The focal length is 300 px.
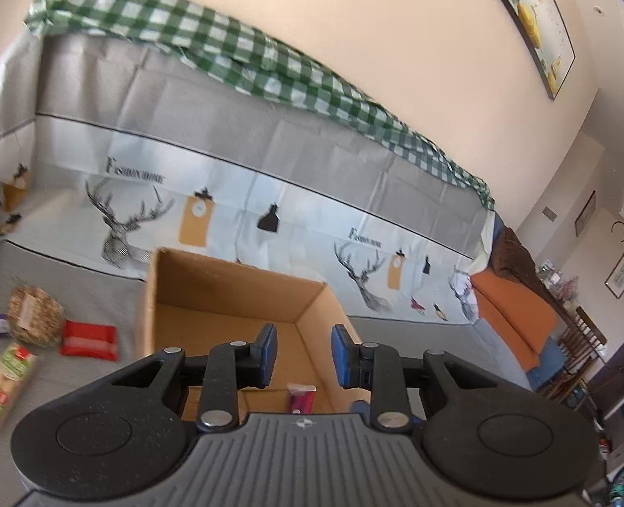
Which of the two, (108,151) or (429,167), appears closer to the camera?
(108,151)

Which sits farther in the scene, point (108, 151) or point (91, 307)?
point (108, 151)

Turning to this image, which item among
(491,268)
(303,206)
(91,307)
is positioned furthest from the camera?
(491,268)

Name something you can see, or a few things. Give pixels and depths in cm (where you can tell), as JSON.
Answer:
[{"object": "red packet", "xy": [88, 340], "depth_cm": 29.5}, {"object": "green-labelled bag", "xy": [11, 376]}, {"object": "grey cover", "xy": [94, 279], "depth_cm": 37.5}]

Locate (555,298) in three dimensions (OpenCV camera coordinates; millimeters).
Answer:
(2507, 441, 2319)

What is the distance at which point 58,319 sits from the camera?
272mm

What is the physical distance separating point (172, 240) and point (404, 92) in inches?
29.49

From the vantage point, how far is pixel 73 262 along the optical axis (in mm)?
367

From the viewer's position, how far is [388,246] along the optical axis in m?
0.891

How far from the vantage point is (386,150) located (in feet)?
2.508

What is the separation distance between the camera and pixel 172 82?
454 millimetres

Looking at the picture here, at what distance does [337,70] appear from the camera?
0.667 meters

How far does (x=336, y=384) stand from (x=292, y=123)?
20.56 inches

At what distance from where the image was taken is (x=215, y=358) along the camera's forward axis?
87mm

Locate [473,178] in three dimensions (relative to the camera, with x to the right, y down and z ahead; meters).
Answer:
(0.619, -0.289, 1.012)

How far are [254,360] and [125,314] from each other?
1.232 feet

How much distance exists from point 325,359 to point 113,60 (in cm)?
64.9

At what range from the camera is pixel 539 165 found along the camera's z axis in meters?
1.408
